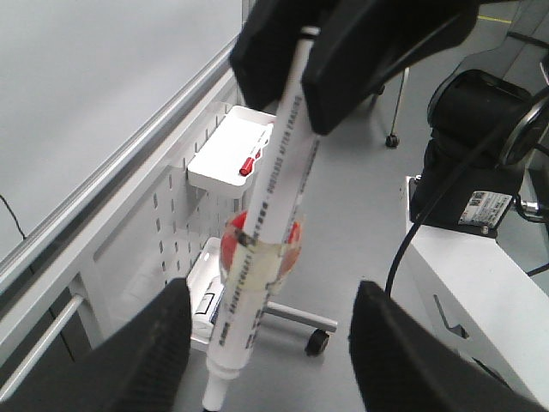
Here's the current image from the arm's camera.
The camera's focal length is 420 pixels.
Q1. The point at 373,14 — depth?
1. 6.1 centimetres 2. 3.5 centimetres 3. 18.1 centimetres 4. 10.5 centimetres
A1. 4

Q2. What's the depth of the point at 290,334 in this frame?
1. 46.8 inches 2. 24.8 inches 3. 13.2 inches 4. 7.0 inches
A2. 1

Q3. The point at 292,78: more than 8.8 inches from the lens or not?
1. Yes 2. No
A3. 2

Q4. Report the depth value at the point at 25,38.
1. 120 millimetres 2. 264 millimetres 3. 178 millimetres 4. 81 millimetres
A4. 2

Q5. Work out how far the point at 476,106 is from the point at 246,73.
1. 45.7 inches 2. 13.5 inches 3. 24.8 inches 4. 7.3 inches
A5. 2

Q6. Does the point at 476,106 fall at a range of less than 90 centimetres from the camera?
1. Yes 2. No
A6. 1

